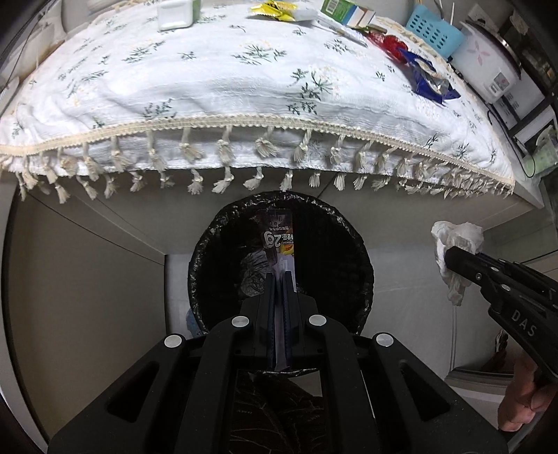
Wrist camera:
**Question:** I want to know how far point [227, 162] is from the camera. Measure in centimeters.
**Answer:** approx. 17.7 cm

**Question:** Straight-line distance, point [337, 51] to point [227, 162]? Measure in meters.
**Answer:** approx. 0.165 m

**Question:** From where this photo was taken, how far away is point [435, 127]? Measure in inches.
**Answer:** approx. 6.0 in

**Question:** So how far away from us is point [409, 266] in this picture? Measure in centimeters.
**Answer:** approx. 107.0 cm

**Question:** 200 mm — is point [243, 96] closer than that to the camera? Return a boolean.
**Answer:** true

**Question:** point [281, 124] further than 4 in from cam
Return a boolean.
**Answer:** true

